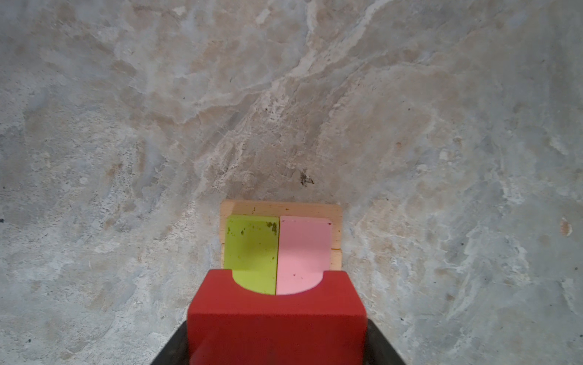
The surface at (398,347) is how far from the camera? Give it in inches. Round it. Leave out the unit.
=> 7
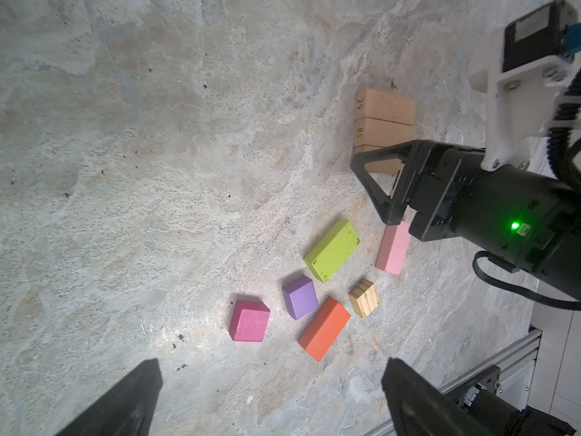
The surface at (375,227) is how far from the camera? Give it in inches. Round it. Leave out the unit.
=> 12
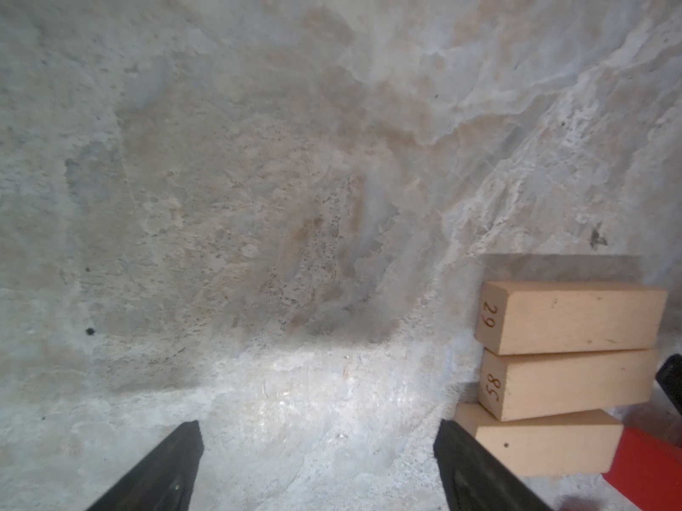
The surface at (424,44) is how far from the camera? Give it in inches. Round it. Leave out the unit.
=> 4
